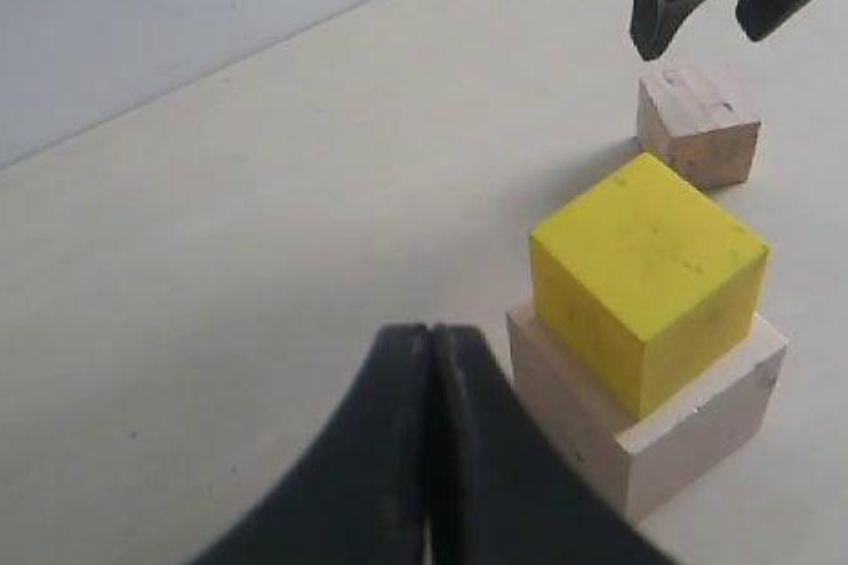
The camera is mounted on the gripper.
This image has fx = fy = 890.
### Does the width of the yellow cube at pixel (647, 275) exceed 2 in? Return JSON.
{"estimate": true}

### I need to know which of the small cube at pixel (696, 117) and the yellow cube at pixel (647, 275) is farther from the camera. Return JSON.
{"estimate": "small cube"}

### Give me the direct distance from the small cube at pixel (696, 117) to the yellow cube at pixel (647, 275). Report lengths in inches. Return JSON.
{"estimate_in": 7.4}

